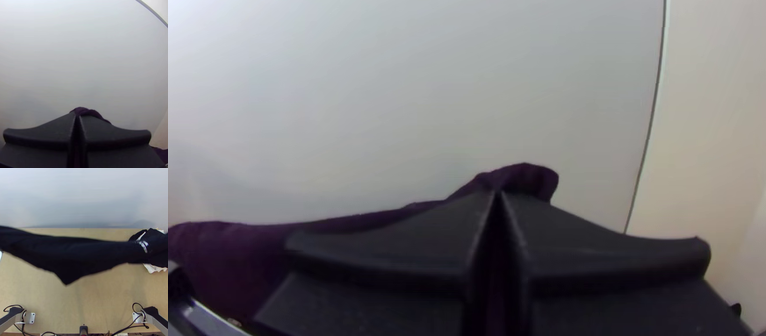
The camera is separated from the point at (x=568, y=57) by sixty-one centimetres.
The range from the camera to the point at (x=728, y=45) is sixty-two centimetres.
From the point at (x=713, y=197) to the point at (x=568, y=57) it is eighty-six centimetres.
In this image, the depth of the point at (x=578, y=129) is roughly sixty-nine centimetres.
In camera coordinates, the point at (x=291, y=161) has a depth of sixty-five centimetres.
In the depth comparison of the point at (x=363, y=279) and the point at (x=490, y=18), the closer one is the point at (x=363, y=279).
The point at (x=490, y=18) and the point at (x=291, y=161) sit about fifty-seven centimetres from each other.
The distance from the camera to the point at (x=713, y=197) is eighty-eight centimetres.
